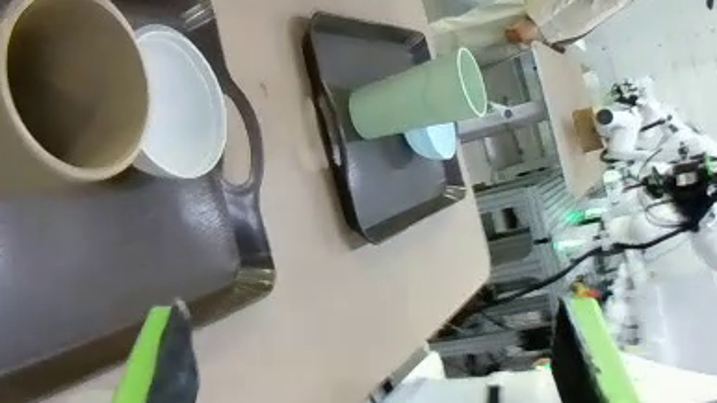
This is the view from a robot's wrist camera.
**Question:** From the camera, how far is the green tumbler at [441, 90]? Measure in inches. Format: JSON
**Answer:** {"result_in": 30.8}

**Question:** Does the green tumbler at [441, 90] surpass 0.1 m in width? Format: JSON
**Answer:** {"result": false}

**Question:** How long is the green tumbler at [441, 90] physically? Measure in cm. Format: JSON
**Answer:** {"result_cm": 16.5}

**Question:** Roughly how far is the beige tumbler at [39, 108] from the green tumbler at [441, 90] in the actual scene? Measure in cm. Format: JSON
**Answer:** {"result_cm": 51.1}

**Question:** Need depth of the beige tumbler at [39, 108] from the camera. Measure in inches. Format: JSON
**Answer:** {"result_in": 12.8}

